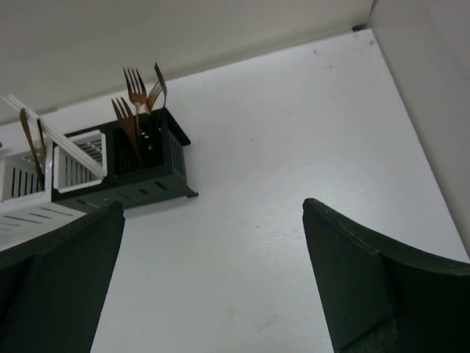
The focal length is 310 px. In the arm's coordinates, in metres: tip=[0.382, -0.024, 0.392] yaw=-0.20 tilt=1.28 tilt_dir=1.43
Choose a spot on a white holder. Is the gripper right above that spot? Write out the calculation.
White holder: pixel (81, 160)
Going straight down, the gripper lands at: (267, 269)
Offset right in the picture ≈ -0.271 m
Offset up in the picture ≈ 0.157 m
Picture right, in the arm's axes = (cos(yaw), sin(yaw)) = (cos(-0.20), sin(-0.20)) = (0.980, -0.199)
Picture up, in the arm's axes = (-sin(yaw), cos(yaw)) = (0.199, 0.980)
Move = offset right × picture right + offset up × picture up = -0.271 × (0.980, -0.199) + 0.157 × (0.199, 0.980) = (-0.234, 0.208) m
New position = tip + move = (0.382, -0.024) + (-0.234, 0.208) = (0.148, 0.184) m
Length of the move = √((-0.234)² + 0.208²) = 0.313 m
Lined up (within 0.02 m)? 0.313 ≥ 0.02, so no
